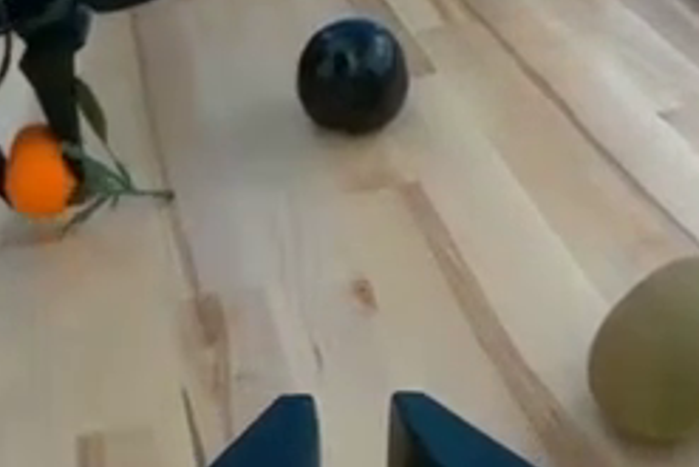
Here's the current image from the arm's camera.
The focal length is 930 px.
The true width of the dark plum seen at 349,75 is six centimetres.
